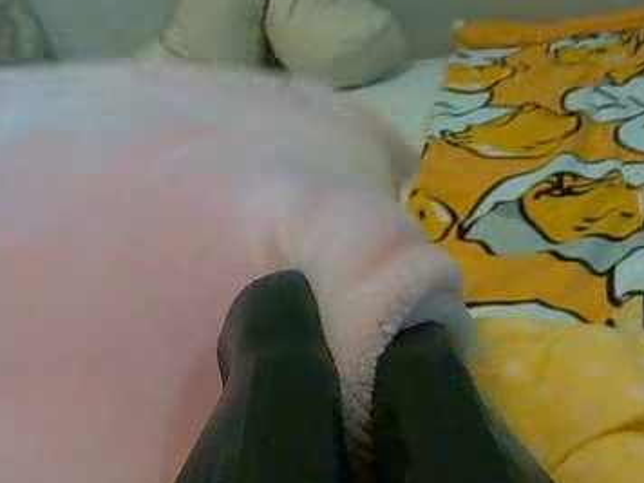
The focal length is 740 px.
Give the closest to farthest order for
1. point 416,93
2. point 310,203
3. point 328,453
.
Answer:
point 328,453
point 310,203
point 416,93

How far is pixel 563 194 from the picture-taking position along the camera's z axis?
1.995 feet

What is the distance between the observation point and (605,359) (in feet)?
1.157

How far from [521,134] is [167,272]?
67.8cm

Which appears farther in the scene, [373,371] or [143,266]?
[143,266]

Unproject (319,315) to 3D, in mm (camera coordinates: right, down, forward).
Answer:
(0, 8, 82)

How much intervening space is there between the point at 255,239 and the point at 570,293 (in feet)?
1.315

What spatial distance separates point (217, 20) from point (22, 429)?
40.78 inches

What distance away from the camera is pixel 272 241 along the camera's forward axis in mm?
106

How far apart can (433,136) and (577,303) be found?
352mm

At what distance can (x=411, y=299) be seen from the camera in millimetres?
82

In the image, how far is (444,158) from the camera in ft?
2.375

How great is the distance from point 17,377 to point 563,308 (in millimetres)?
403

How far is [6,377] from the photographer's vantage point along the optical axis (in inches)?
4.27

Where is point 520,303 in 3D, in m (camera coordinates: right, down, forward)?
(0.124, 0.039, 0.474)

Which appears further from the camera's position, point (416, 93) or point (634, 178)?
point (416, 93)

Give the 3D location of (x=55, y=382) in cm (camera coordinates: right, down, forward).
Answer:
(-3.9, 2.1, 10.7)

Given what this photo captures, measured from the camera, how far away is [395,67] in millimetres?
1077

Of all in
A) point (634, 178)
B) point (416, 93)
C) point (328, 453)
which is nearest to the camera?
point (328, 453)

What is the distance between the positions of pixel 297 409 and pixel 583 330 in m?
0.346

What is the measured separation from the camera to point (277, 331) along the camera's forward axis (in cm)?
7.6

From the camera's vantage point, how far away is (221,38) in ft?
3.553

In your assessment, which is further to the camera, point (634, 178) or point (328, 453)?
point (634, 178)
